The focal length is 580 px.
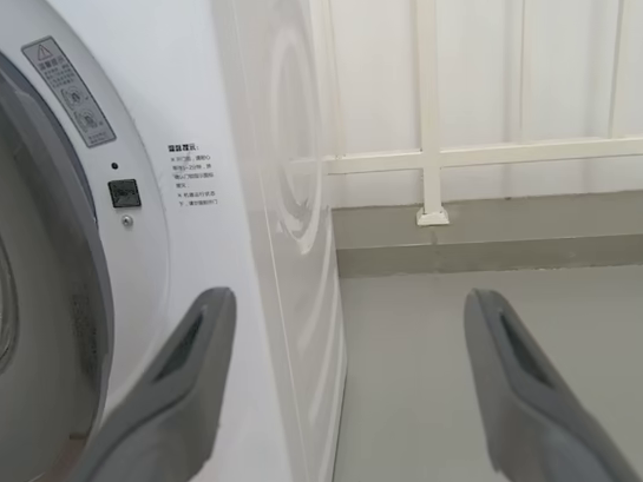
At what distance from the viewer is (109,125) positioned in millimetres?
423

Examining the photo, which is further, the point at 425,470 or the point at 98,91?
the point at 425,470

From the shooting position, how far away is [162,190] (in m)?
0.417

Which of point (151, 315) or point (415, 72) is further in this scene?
point (415, 72)

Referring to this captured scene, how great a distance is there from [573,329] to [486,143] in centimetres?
56.1

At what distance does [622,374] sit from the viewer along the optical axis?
894mm

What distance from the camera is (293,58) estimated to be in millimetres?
623

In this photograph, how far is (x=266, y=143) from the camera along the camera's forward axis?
48.2cm

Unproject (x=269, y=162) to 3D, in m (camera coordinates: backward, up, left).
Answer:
(-0.496, 0.067, 0.045)

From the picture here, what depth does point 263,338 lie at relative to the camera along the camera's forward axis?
457 mm

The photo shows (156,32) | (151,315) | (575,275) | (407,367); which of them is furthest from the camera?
(575,275)

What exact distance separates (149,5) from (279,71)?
0.197 meters

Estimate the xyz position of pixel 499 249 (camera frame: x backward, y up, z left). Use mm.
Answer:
(-1251, -18, -382)

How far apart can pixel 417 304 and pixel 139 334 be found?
2.495 feet

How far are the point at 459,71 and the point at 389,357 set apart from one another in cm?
73.6

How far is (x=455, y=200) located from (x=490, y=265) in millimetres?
283

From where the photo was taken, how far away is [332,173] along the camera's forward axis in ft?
4.567

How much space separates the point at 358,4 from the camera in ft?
4.425

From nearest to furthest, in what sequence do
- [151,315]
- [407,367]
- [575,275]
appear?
[151,315] → [407,367] → [575,275]

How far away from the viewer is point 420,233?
131.3 centimetres

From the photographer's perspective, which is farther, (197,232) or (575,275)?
(575,275)

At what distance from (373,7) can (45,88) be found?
1069 mm

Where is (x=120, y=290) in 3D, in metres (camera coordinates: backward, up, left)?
(-0.475, -0.041, 0.165)
